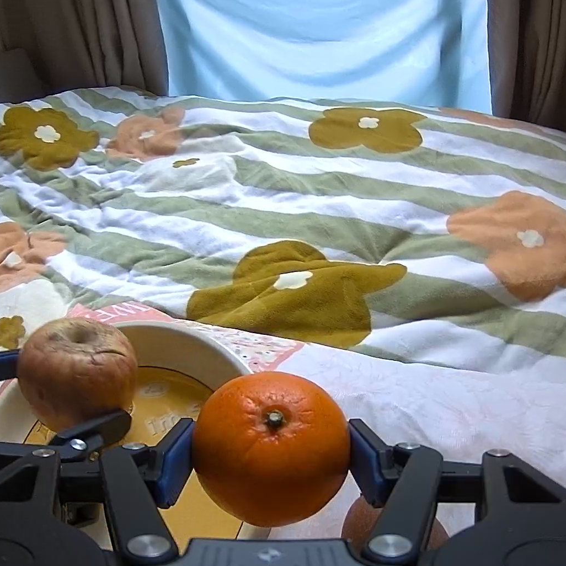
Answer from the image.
- To keep the apple seen at x=76, y=367 from colliding with the orange seen at x=270, y=437, which sideways direction in the image should it not be moved, right or left?
- Right.
- Would a stick that only spans the distance from the camera to the orange seen at x=270, y=437 be long enough to touch the apple seen at x=76, y=367 from the camera?
- No.
- Tapping the apple seen at x=76, y=367 on its left edge sends it which way, toward the centre or away from the centre of the image?
- Toward the centre.
- Which of the orange seen at x=270, y=437 or the apple seen at x=76, y=367 would a ball rolled straight from the camera at constant speed take longer to hit, if aimed at each in turn?
- The apple.
